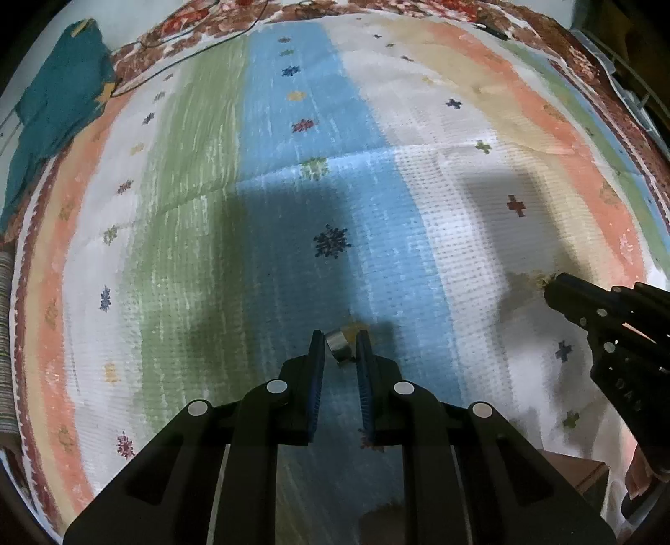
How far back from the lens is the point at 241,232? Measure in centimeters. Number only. 16
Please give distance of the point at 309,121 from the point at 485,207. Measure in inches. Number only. 6
